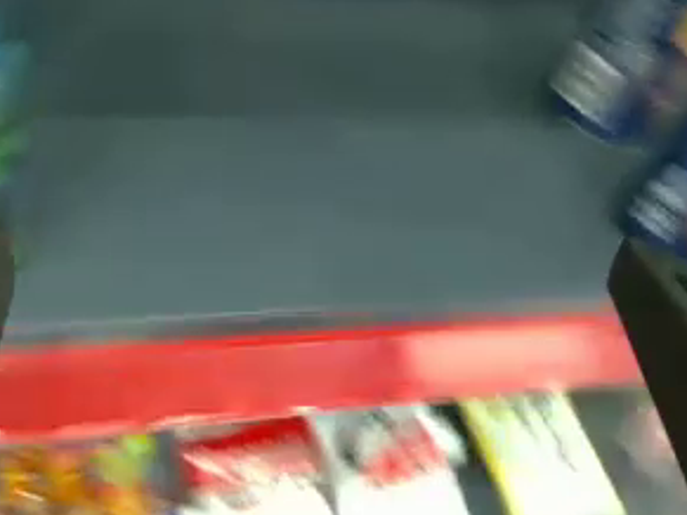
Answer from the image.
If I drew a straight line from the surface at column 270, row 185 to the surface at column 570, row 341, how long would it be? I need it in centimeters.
16.4 centimeters
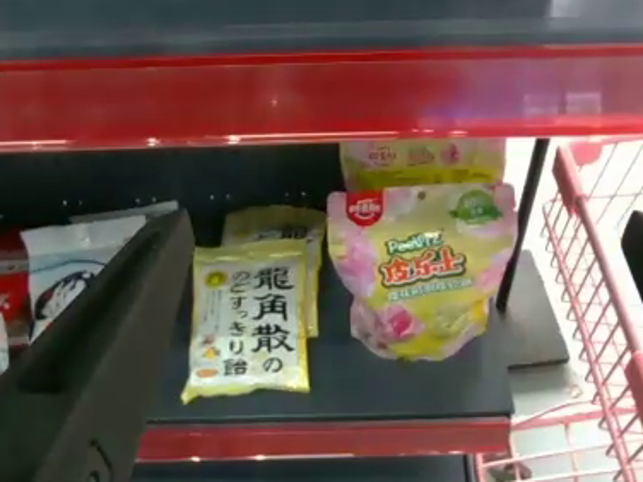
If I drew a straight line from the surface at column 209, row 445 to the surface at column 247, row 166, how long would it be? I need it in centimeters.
32.6 centimeters
